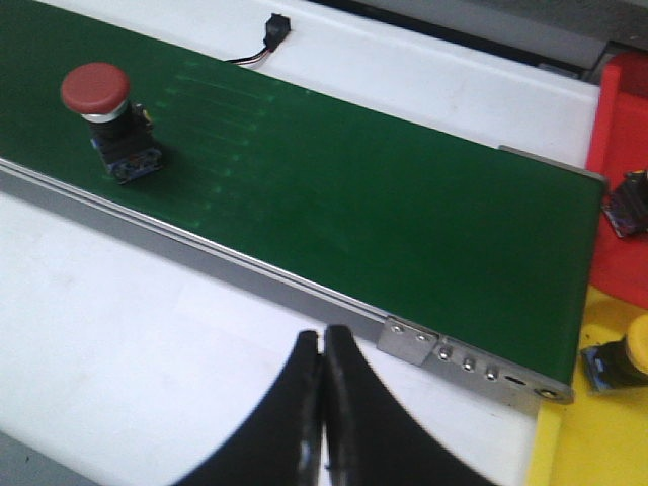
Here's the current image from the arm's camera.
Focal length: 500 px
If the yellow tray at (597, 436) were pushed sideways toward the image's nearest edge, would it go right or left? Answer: right
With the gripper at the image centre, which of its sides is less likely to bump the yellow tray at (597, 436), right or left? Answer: left
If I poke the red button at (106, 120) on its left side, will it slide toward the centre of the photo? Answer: yes
